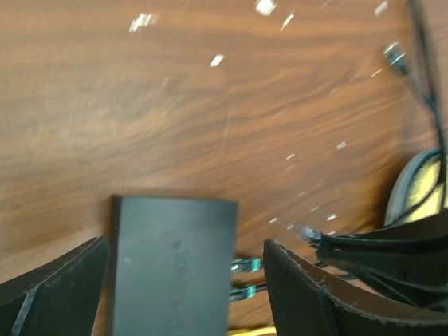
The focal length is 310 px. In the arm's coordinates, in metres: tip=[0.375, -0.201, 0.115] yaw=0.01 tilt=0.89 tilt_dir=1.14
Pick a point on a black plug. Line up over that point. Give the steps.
Black plug: pixel (394, 53)
Where the gripper would land: (135, 222)
Error right in the image ≈ 0.346 m
Error up in the image ≈ 0.191 m
Image right, in the arm's axes = (cos(yaw), sin(yaw)) = (cos(0.01), sin(0.01)) = (1.000, 0.010)
Image up, in the arm's axes = (-sin(yaw), cos(yaw)) = (-0.010, 1.000)
Move = error right × image right + error up × image up = 0.346 × (1.000, 0.010) + 0.191 × (-0.010, 1.000) = (0.344, 0.194) m
Goal = tip + move = (0.375, -0.201) + (0.344, 0.194) = (0.719, -0.007) m
Length of the move = √(0.344² + 0.194²) = 0.395 m
Lined up before moving (within 0.02 m)? 0.395 ≥ 0.02, so no
